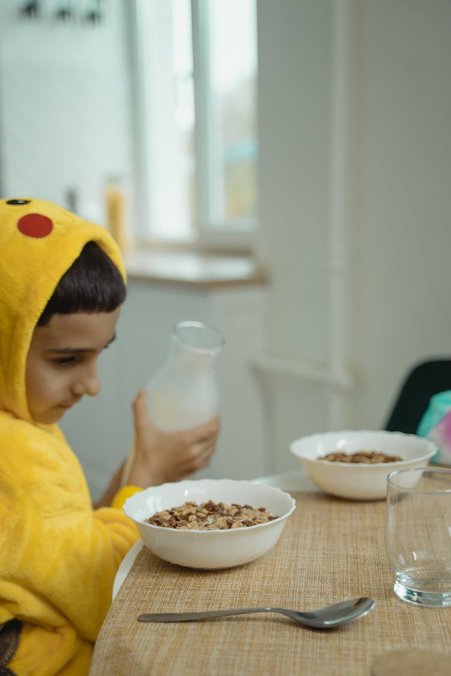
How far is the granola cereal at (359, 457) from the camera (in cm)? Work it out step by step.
Endpoints: (317, 458), (401, 458)
Physical span ≈ 11.1 cm
Span in the image = 401 - 317 = 84 px
Focal length ≈ 780 px
Depth = focal length × physical span / span in the image = 780 × 11.1 / 84 = 103.1 cm
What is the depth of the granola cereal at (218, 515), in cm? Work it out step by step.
Endpoints: (149, 517), (276, 517)
Physical span ≈ 13.4 cm
Span in the image = 276 - 149 = 127 px
Depth = focal length × physical span / span in the image = 780 × 13.4 / 127 = 82.3 cm
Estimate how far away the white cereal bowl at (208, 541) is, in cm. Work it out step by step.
Endpoints: (123, 509), (295, 509)
Physical span ≈ 17.1 cm
Span in the image = 295 - 123 = 172 px
Depth = focal length × physical span / span in the image = 780 × 17.1 / 172 = 77.5 cm
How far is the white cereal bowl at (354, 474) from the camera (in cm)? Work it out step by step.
Endpoints: (289, 449), (437, 449)
Physical span ≈ 19.2 cm
Span in the image = 437 - 289 = 148 px
Depth = focal length × physical span / span in the image = 780 × 19.2 / 148 = 101.2 cm
